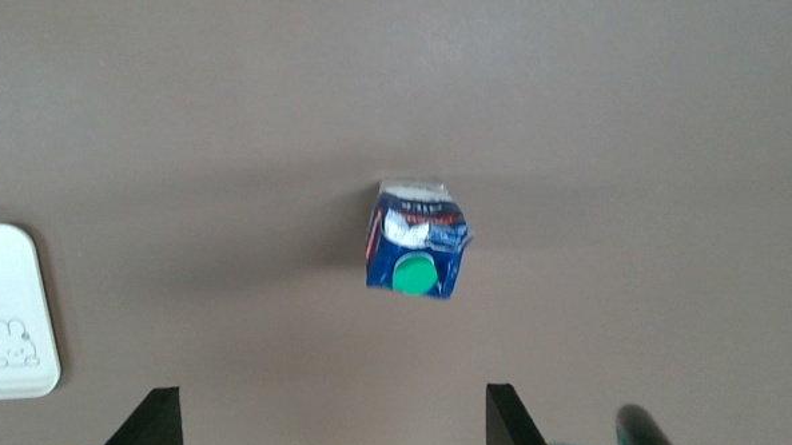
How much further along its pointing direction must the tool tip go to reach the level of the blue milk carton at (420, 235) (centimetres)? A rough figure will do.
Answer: ~23 centimetres
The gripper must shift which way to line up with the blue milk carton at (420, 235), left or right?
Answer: Right
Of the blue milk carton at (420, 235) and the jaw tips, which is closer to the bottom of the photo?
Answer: The jaw tips
